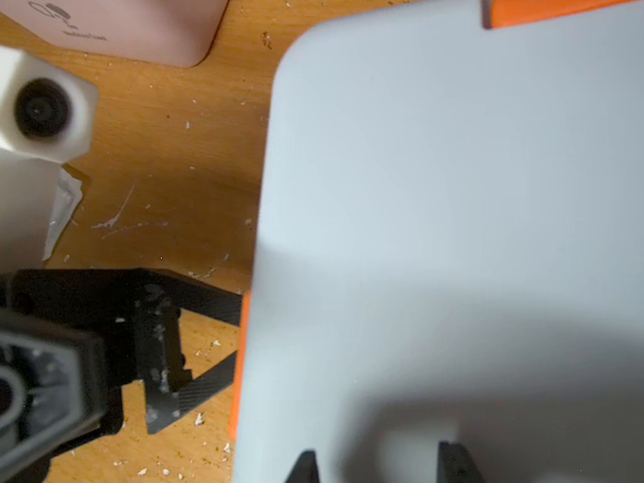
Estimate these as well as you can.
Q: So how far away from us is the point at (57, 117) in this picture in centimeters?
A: around 14.9 cm
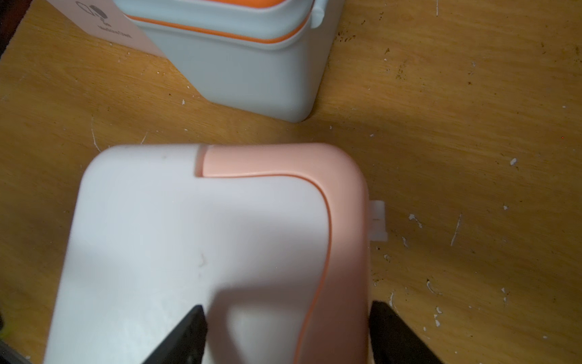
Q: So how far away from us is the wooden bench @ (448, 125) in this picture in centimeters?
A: around 25.1 cm
